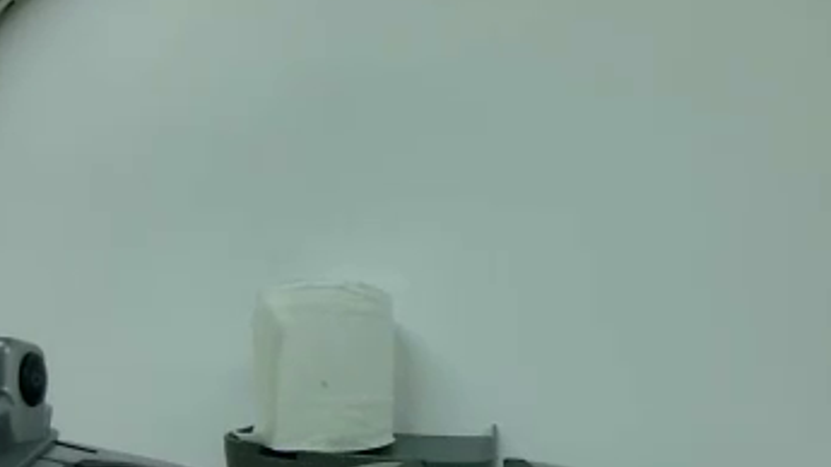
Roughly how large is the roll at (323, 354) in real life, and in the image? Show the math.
Real size ≈ 9.8 cm
Edges: (323, 282), (323, 456)
Size in pixels = 456 − 282 = 174 px
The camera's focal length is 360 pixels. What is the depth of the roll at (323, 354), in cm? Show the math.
Distance = focal length × real size / size in pixels = 360 × 9.8 / 174 = 20.3 cm
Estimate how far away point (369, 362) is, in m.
0.201
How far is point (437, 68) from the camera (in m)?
0.332
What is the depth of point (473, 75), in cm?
32.7
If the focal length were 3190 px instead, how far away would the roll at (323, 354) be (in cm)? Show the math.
Distance = focal length × real size / size in pixels = 3190 × 9.8 / 174 = 179.7 cm
